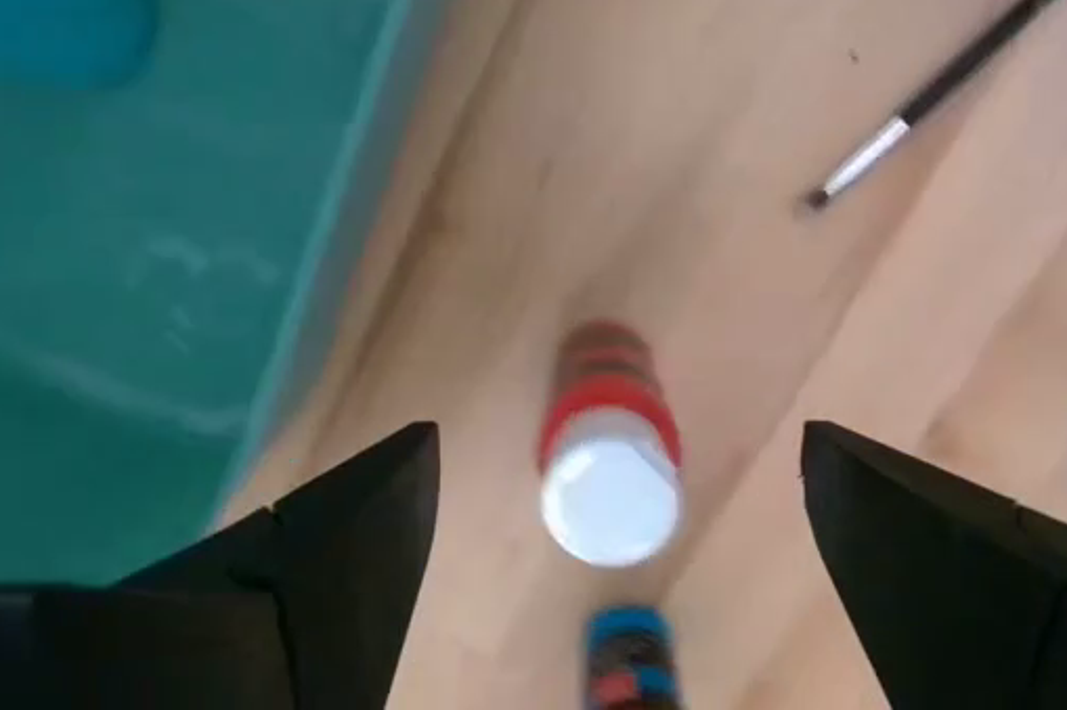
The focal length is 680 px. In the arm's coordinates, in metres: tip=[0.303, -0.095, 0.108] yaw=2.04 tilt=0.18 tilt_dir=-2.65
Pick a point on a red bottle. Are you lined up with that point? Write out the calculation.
Red bottle: at (611, 449)
Where the gripper would land: (611, 396)
Offset right in the image ≈ 0.000 m
Offset up in the image ≈ -0.005 m
Image right, in the arm's axes = (cos(yaw), sin(yaw)) = (cos(2.04), sin(2.04)) = (-0.452, 0.892)
Image up, in the arm's axes = (-sin(yaw), cos(yaw)) = (-0.892, -0.452)
Move = offset right × image right + offset up × image up = 0.000 × (-0.452, 0.892) + (-0.005) × (-0.892, -0.452) = (0.004, 0.002) m
Goal = tip + move = (0.303, -0.095) + (0.004, 0.002) = (0.307, -0.093) m
Distance to move = √(0.004² + 0.002²) = 0.004 m
Lined up (within 0.02 m)? 0.004 < 0.02, so yes
